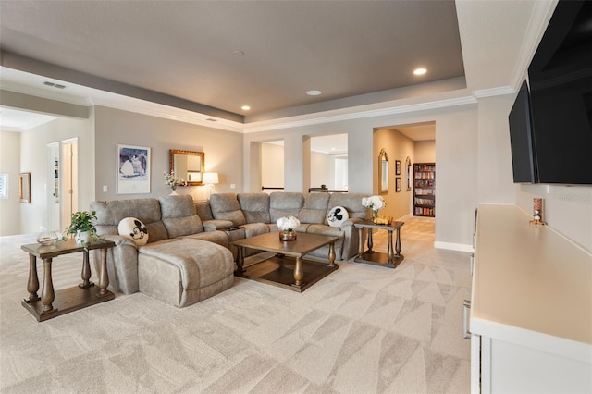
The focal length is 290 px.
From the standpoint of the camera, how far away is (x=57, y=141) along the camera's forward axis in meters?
6.11

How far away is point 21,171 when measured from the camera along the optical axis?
7898mm

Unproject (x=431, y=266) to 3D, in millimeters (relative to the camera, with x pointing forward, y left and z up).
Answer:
(4090, -1894, -976)

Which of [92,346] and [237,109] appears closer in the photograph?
[92,346]

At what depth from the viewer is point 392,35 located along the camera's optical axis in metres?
3.12

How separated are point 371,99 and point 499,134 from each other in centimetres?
205

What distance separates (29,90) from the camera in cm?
432

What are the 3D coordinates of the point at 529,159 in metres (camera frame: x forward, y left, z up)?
(2.36, -1.88, 0.30)

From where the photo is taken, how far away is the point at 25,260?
14.7 feet

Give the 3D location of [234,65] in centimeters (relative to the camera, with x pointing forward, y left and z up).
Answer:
(390, 82, 176)

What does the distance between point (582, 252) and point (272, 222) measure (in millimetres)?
4624

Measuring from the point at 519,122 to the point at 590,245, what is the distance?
1.59m

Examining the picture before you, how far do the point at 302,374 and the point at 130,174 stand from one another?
4.83m

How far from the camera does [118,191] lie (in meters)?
5.15

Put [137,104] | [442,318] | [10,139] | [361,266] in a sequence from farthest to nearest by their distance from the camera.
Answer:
[10,139], [137,104], [361,266], [442,318]

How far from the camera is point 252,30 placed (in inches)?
118

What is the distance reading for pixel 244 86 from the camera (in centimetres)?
479

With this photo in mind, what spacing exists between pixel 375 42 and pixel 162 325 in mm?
3544

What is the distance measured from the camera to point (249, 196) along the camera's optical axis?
572 centimetres

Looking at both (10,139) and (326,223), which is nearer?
(326,223)

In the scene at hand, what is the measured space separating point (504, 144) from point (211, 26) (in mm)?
4249

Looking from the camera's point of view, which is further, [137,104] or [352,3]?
[137,104]

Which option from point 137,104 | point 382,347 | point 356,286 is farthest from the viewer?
point 137,104
